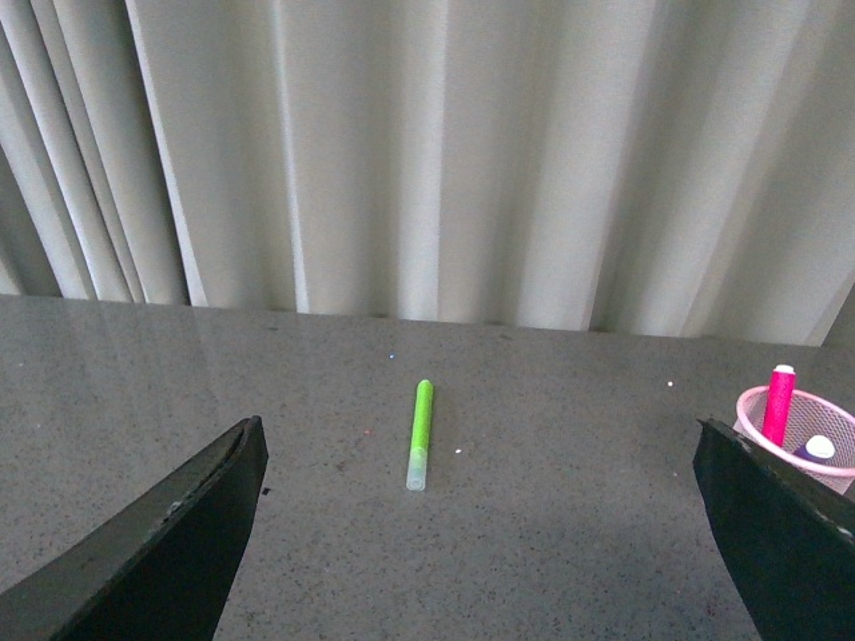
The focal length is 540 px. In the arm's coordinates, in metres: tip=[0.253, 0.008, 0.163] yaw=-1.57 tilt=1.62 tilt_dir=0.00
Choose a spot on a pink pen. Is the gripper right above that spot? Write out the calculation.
Pink pen: at (782, 381)
Spot straight below the gripper: below the image
Error right in the image ≈ 0.262 m
Error up in the image ≈ 0.251 m
Image right, in the arm's axes = (cos(yaw), sin(yaw)) = (cos(-1.57), sin(-1.57)) = (0.001, -1.000)
Image up, in the arm's axes = (-sin(yaw), cos(yaw)) = (1.000, 0.001)
Move = error right * image right + error up * image up = 0.262 * (0.001, -1.000) + 0.251 * (1.000, 0.001) = (0.251, -0.262) m
Target = tip + move = (0.253, 0.008) + (0.251, -0.262) = (0.504, -0.254) m
Distance to move = sqrt(0.251^2 + (-0.262)^2) = 0.363 m
Lined up (within 0.02 m)? 0.363 >= 0.02, so no
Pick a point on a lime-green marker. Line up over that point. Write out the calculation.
Lime-green marker: at (417, 470)
Spot straight below the gripper: below the image
Error right in the image ≈ -0.008 m
Error up in the image ≈ 0.265 m
Image right, in the arm's axes = (cos(yaw), sin(yaw)) = (cos(-1.57), sin(-1.57)) = (0.001, -1.000)
Image up, in the arm's axes = (-sin(yaw), cos(yaw)) = (1.000, 0.001)
Move = error right * image right + error up * image up = -0.008 * (0.001, -1.000) + 0.265 * (1.000, 0.001) = (0.265, 0.008) m
Target = tip + move = (0.253, 0.008) + (0.265, 0.008) = (0.518, 0.016) m
Distance to move = sqrt(0.265^2 + 0.008^2) = 0.265 m
Lined up before moving (within 0.02 m)? 0.265 >= 0.02, so no
